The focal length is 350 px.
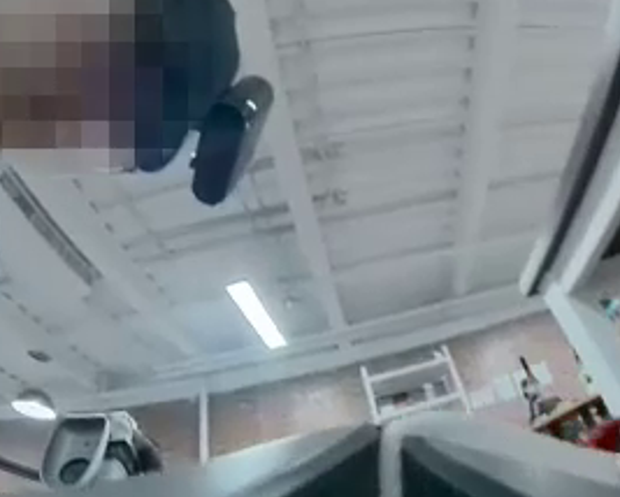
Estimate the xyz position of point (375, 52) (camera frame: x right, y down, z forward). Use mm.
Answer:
(424, -1431, 2319)

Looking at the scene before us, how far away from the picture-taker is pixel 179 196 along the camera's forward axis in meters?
3.081

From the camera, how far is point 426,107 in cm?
265.5

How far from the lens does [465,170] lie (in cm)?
300.8

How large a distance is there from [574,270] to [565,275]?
0.023m

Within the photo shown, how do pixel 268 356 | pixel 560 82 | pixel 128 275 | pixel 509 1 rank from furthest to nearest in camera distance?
1. pixel 268 356
2. pixel 128 275
3. pixel 560 82
4. pixel 509 1

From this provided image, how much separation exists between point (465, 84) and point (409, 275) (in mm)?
2374

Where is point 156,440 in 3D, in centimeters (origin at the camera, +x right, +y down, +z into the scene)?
(-213.1, 251.5, 436.0)

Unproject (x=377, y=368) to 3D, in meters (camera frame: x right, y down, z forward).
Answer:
(0.840, 1.574, 4.387)

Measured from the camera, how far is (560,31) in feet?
6.961

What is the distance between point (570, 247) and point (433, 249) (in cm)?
376.0

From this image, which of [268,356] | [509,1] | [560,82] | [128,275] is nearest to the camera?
[509,1]

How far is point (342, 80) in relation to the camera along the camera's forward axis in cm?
246.5

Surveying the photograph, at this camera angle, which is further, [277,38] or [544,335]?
[544,335]

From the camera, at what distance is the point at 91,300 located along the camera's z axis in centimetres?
383.6

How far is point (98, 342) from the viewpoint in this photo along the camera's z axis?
14.512 feet

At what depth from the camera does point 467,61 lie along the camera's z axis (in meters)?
2.363

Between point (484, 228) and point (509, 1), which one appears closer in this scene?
point (509, 1)

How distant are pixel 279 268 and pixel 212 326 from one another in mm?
1379

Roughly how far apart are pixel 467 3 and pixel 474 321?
12.333 feet

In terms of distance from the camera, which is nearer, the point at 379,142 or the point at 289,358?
the point at 379,142

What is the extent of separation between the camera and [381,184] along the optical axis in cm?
319.7

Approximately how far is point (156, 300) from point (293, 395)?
6.664ft
